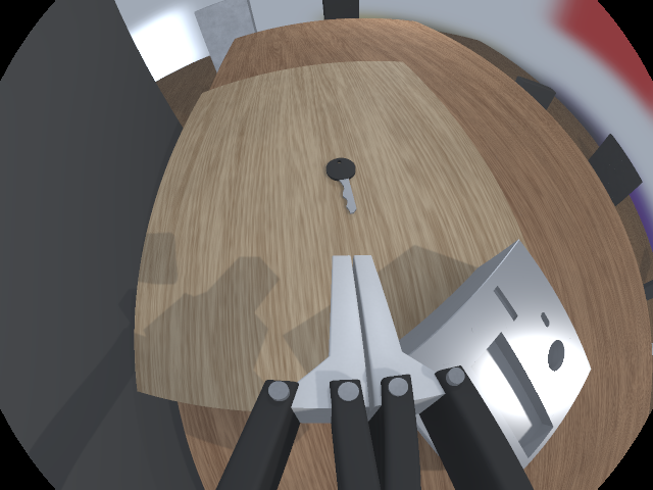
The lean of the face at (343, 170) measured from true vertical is 90 degrees.
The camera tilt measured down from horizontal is 66 degrees.
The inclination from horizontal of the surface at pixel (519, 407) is 0 degrees.
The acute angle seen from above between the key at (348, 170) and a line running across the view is 73 degrees.
